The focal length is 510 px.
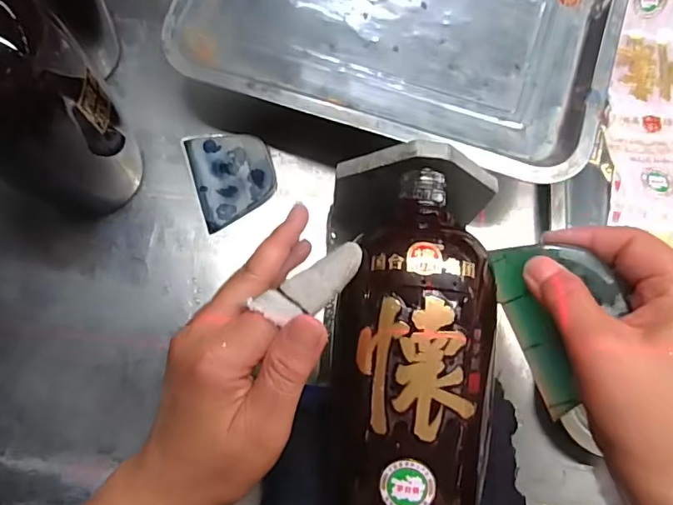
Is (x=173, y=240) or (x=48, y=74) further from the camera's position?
(x=173, y=240)

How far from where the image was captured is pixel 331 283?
0.250m

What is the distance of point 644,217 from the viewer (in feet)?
1.318

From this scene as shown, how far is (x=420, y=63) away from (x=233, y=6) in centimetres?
14.8

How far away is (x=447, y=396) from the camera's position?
0.238 metres

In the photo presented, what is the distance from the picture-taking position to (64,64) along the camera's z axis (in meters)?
0.280

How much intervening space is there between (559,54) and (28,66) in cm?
34.5

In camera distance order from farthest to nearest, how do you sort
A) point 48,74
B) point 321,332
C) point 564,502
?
1. point 564,502
2. point 48,74
3. point 321,332

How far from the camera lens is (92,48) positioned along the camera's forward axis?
0.408 meters

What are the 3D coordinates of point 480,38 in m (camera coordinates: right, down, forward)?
(0.108, -0.160, 0.380)

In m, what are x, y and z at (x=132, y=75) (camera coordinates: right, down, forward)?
(-0.172, -0.149, 0.427)

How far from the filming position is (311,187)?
1.329 feet

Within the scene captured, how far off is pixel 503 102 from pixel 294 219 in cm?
19.1

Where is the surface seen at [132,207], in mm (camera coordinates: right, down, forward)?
(-157, -34, 392)

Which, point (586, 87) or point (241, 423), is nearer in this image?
point (241, 423)

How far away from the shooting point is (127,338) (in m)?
0.370

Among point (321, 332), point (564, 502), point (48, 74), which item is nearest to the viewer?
point (321, 332)

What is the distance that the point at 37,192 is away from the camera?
0.346 meters

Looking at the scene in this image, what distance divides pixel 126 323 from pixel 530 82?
0.345 m

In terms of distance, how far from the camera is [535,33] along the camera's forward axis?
381 millimetres

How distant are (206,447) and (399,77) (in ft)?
0.914

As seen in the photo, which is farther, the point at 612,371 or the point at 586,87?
the point at 586,87

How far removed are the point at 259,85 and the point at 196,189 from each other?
0.099 m
